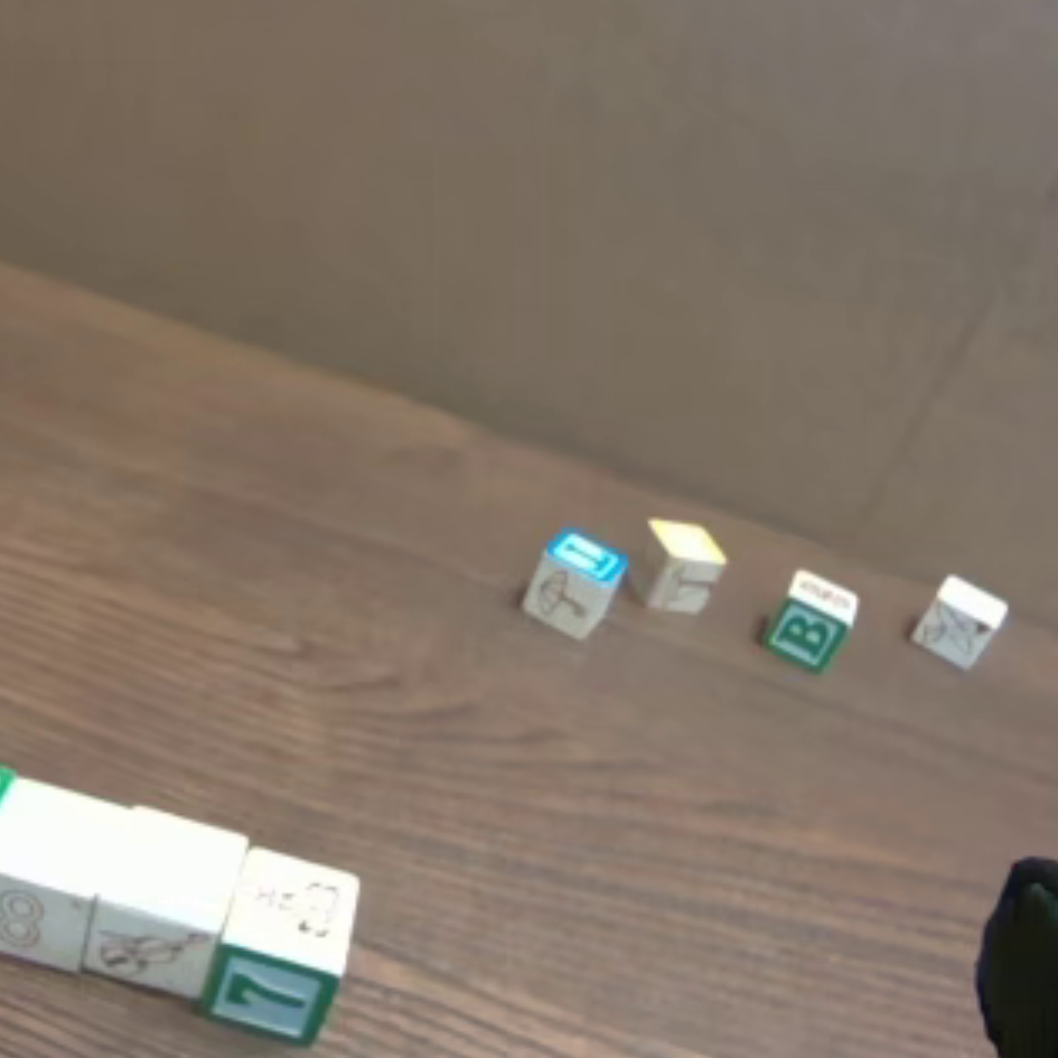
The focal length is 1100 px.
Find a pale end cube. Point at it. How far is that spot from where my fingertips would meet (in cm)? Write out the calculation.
Where the fingertips would meet: at (391, 922), depth ≈ 9.5 cm
Pale end cube: at (166, 898), depth ≈ 25.7 cm
Ahead = object depth − fingertip depth = 25.7 − 9.5 = 16.2 cm
Right of the fingertips ≈ -5.5 cm
Down from the fingertips ≈ 5.2 cm
Straight-line distance = √(ahead² + right² + down²) = √(16.2² + (-5.5)² + 5.2²) = 17.9 cm
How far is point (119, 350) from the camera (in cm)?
57.6
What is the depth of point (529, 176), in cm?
58.1
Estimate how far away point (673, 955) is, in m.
0.33
